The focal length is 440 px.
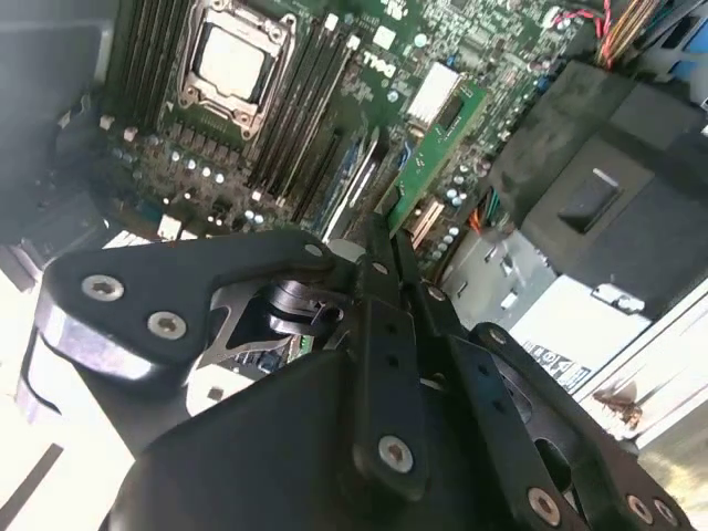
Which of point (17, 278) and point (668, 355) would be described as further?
point (668, 355)

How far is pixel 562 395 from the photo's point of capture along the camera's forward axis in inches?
4.23

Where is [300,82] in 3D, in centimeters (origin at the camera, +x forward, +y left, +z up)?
(34.1, 4.1, 14.0)

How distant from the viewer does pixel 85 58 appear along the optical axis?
0.322 meters

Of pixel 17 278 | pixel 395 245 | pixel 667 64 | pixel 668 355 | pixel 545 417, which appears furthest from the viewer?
pixel 668 355

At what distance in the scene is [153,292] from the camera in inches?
3.11

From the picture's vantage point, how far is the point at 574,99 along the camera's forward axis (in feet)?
0.880

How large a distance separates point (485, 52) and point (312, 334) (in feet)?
0.952

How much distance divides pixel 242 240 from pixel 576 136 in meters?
0.220

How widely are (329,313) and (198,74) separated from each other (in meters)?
0.297

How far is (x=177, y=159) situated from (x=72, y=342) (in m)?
0.338

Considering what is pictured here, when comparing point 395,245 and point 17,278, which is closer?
point 395,245

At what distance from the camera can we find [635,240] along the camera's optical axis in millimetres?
228

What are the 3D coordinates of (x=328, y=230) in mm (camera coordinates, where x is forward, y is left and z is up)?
(329, 18, 24)

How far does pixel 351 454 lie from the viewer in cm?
6.4

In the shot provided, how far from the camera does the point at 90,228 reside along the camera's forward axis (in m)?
0.348

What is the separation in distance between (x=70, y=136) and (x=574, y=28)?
388mm

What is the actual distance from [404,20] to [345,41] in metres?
0.045

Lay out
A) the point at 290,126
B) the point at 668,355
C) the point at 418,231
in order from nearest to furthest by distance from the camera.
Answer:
the point at 290,126
the point at 418,231
the point at 668,355

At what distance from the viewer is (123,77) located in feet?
1.149

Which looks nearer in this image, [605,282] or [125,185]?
[605,282]

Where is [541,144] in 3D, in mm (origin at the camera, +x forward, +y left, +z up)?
(279, -121, 75)

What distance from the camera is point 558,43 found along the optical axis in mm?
314
